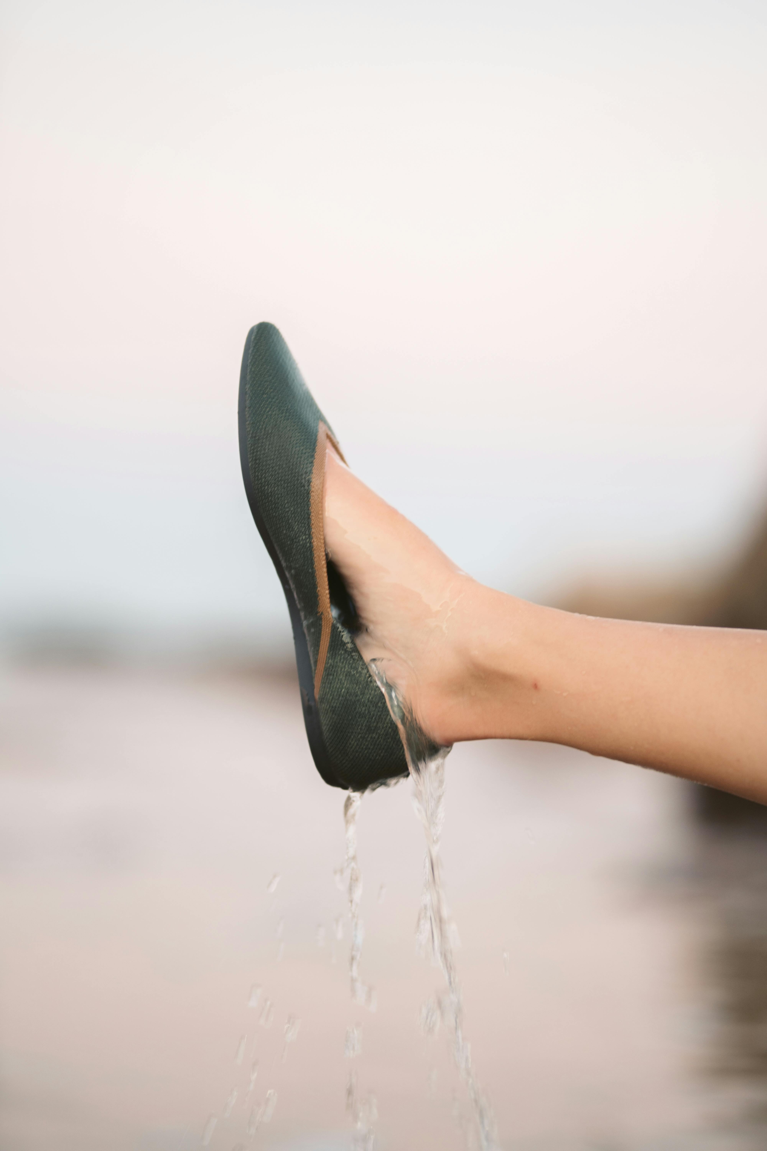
measured depth of the orange stripe on shoe located at [321, 547] - 616 mm.
the dark green flat shoe located at [308, 569] distance from lens - 614 mm.
pixel [306, 519] depth value - 616 mm.
camera proximity the shoe sole located at [289, 597] vs pixel [730, 754] - Pixel [730, 754].
